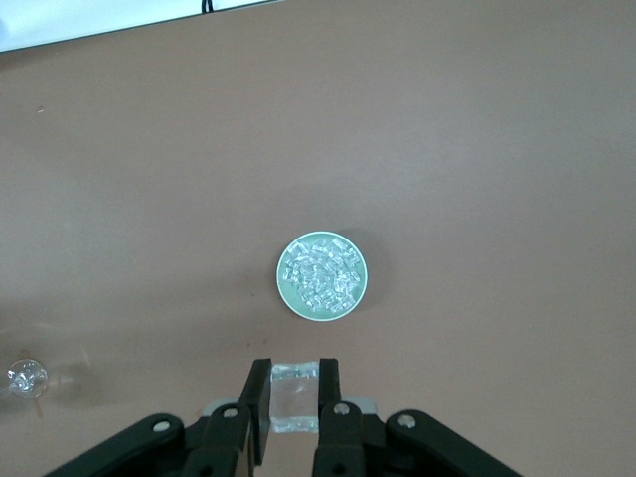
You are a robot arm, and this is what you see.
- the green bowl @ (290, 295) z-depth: 58.7 cm
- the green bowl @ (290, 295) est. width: 13.5 cm
